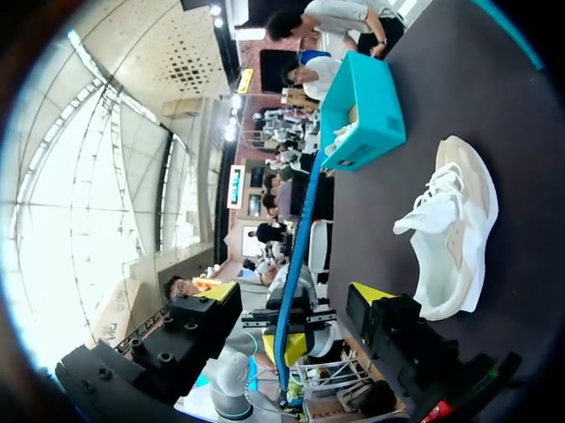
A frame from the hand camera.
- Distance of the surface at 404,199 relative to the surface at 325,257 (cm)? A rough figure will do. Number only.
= 113
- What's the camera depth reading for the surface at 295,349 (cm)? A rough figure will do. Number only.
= 15
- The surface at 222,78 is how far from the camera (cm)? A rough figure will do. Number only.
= 471
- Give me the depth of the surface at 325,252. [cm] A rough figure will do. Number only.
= 147
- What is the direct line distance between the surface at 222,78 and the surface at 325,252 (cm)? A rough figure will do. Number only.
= 656
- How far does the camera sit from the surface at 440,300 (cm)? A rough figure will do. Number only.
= 19
